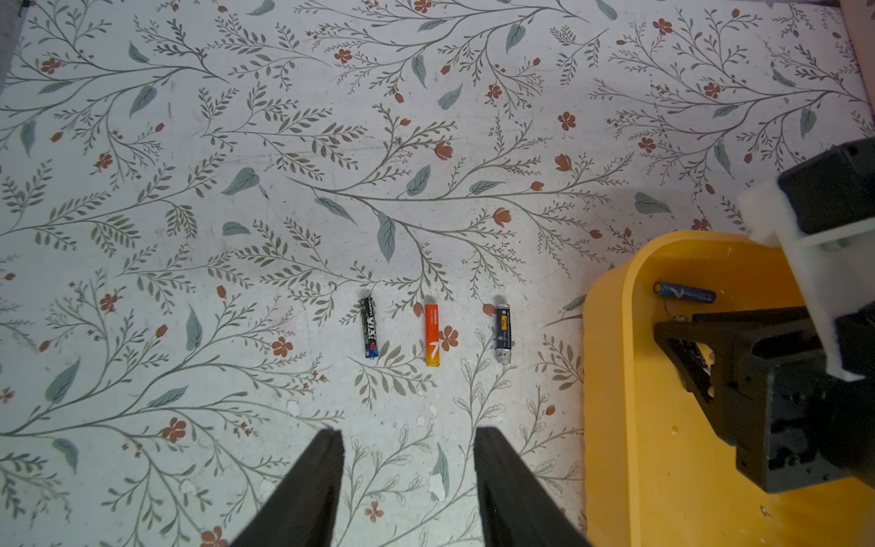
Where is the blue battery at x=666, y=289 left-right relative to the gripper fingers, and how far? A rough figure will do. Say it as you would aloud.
Right by eight inches.
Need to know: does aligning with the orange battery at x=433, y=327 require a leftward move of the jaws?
No.
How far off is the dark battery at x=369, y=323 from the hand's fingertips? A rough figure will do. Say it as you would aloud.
Five inches.
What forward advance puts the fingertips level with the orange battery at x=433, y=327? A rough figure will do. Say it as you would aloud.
Five inches.
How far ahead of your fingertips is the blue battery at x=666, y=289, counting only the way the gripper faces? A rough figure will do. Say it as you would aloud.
Six inches.
